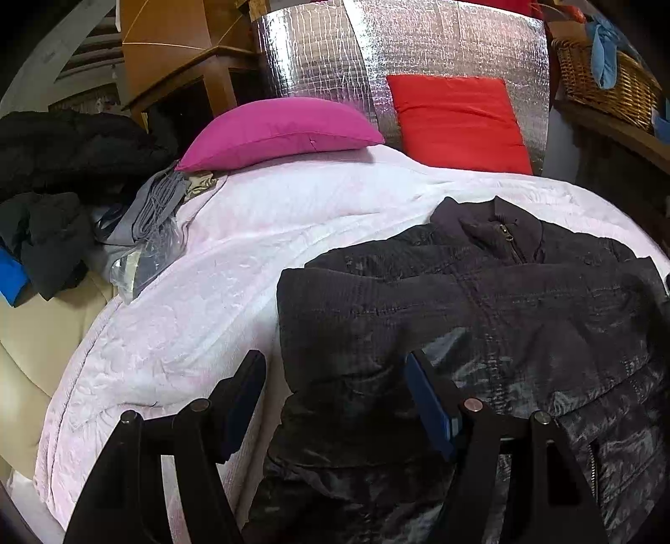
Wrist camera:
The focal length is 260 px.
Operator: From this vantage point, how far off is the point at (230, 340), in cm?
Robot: Around 22.6 cm.
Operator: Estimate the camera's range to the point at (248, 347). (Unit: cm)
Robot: Around 21.5 cm.
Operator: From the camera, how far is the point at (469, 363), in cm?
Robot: Around 12.1 cm.
